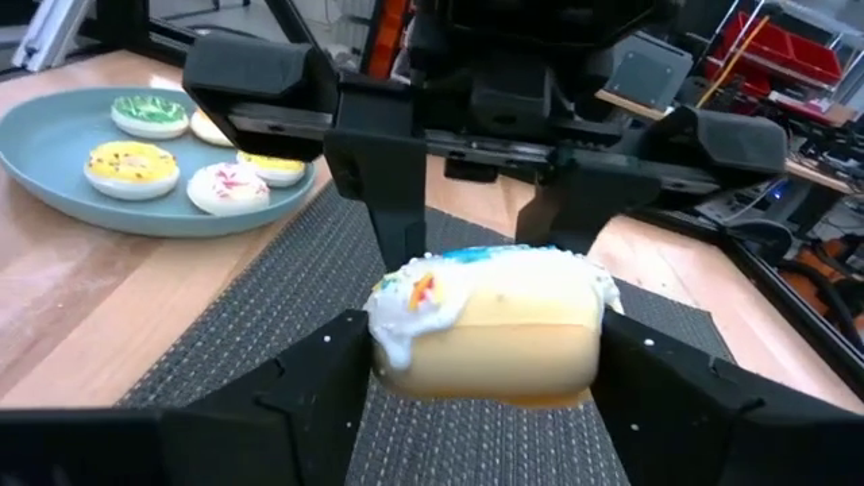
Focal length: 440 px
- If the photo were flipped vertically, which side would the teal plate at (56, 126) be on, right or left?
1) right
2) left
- 2
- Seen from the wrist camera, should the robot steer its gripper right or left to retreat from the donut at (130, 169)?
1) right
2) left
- 1
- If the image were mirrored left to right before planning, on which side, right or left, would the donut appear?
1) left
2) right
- 2
